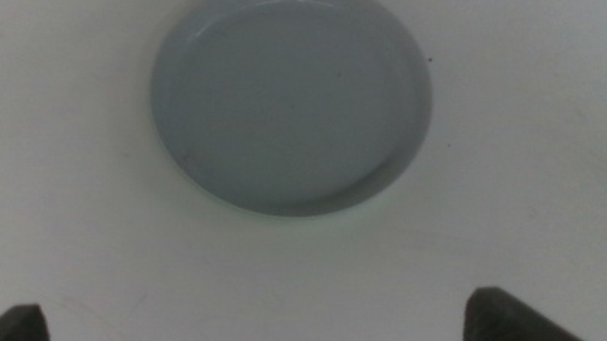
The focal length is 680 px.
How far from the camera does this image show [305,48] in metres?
0.505

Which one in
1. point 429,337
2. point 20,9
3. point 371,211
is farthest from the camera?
point 20,9

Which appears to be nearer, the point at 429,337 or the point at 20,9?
the point at 429,337

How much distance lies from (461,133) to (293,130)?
0.379ft

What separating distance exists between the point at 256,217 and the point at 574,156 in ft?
0.720

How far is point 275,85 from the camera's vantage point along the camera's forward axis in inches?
19.07

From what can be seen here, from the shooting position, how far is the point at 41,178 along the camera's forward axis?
43.8cm

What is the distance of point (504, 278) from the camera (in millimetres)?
434

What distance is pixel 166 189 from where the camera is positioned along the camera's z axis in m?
0.443

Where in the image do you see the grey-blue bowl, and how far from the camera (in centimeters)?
[290,96], 48.1 centimeters

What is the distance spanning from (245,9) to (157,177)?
6.19 inches

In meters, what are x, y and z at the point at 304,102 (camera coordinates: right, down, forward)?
(0.000, -0.048, 0.479)

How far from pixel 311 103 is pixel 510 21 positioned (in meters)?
0.173

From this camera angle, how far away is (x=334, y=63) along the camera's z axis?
1.642 feet

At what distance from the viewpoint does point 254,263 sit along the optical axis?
425mm

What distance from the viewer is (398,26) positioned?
519mm

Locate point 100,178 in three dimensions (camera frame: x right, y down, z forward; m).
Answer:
(-0.135, 0.005, 0.442)

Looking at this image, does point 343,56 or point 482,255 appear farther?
point 343,56
